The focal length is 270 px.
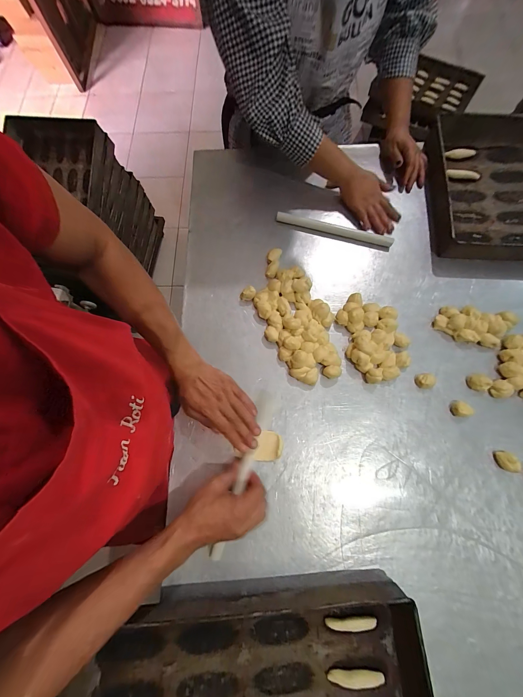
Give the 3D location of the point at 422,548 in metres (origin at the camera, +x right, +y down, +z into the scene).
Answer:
(0.277, 0.343, 0.462)

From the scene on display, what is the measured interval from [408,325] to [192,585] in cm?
62.6

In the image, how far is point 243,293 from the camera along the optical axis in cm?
57.6

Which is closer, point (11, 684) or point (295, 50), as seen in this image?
point (11, 684)

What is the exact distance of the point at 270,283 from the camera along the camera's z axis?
59.0 centimetres

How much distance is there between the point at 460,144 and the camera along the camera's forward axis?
694 millimetres

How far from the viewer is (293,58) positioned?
53.8 centimetres

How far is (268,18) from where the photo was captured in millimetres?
469

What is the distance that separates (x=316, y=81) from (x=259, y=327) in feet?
1.802

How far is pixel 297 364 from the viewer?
0.515 m

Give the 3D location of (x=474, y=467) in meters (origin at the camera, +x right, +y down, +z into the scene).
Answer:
(0.387, 0.217, 0.491)

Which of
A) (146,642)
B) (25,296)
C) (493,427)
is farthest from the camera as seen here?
(493,427)

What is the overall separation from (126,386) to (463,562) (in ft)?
1.988

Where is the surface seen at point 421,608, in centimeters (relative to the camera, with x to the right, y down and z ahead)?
(25.6, 41.6, 43.2)

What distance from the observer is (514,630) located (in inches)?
16.87

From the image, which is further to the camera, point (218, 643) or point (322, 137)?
point (322, 137)

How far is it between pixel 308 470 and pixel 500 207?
75.6 centimetres

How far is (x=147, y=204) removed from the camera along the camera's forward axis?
4.716 ft

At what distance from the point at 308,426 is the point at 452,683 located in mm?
422

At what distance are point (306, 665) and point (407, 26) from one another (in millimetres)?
1261

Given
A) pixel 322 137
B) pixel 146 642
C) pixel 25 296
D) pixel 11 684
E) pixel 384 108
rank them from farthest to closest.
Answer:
pixel 384 108 → pixel 322 137 → pixel 146 642 → pixel 11 684 → pixel 25 296

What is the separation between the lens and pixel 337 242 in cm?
63.4

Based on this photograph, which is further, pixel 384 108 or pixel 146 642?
pixel 384 108
